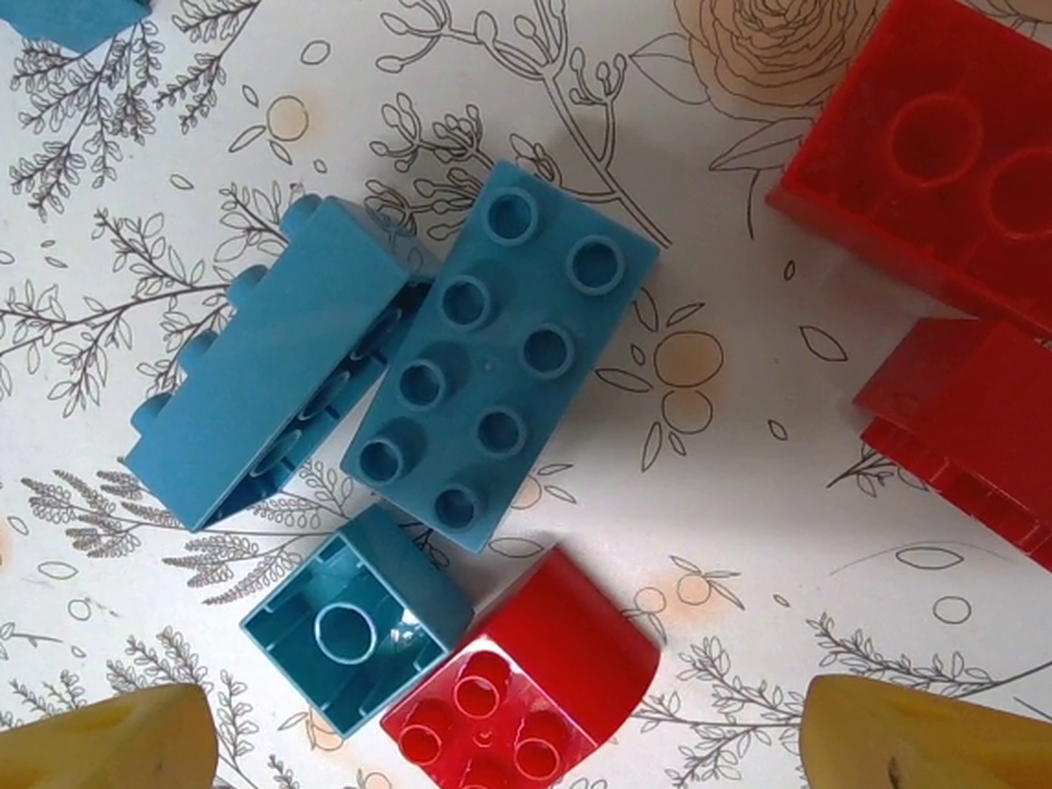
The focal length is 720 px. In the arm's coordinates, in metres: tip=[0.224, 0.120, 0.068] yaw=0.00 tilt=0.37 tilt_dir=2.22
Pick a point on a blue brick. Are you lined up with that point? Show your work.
Blue brick: at (540, 279)
Going straight down, the gripper lands at: (561, 584)
Gap right in the picture ~ -0.001 m
Gap up in the picture ~ 0.057 m
Picture right, in the arm's axes = (cos(yaw), sin(yaw)) = (cos(0.00), sin(0.00)) = (1.000, 0.000)
Picture up, in the arm's axes = (-sin(yaw), cos(yaw)) = (0.000, 1.000)
Move = gap right * picture right + gap up * picture up = -0.001 * (1.000, 0.000) + 0.057 * (0.000, 1.000) = (-0.001, 0.057) m
Goal = tip + move = (0.224, 0.120) + (-0.001, 0.057) = (0.223, 0.177) m
Distance to move = sqrt((-0.001)**2 + 0.057**2) = 0.057 m
Lined up (within 0.02 m)? 0.057 >= 0.02, so no
